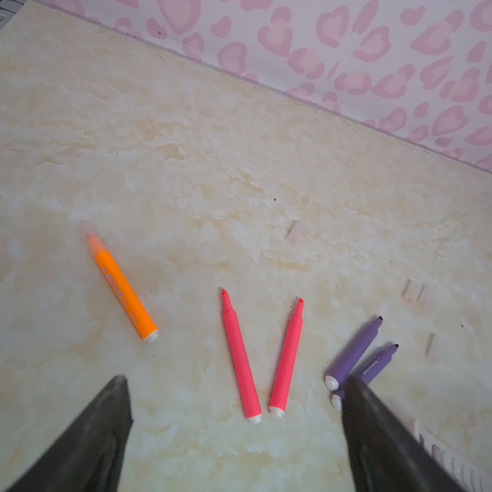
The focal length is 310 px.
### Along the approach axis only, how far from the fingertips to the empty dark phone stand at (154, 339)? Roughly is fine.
This image doesn't seem to have an empty dark phone stand in it.

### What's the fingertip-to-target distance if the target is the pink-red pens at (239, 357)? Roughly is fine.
It's 23 cm.

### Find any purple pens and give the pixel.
(357, 347)

